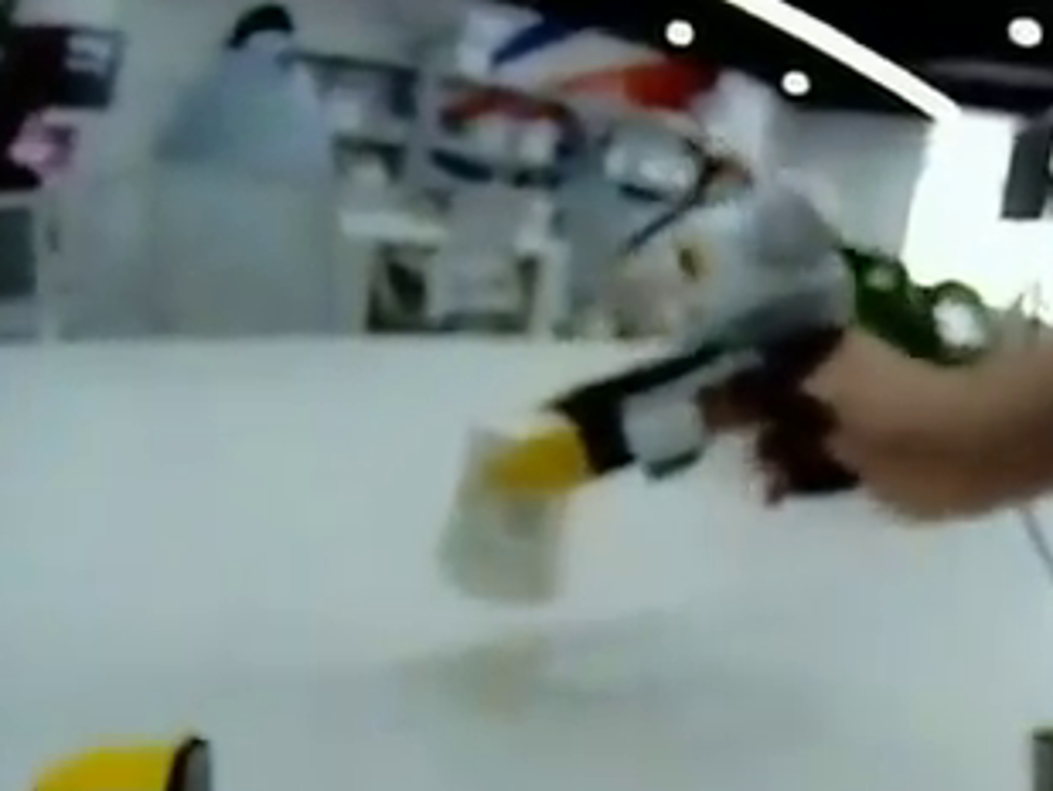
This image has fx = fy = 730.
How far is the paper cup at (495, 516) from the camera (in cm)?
35.8
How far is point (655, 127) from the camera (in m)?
5.725
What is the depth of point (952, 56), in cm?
443.1
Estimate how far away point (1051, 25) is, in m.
3.410
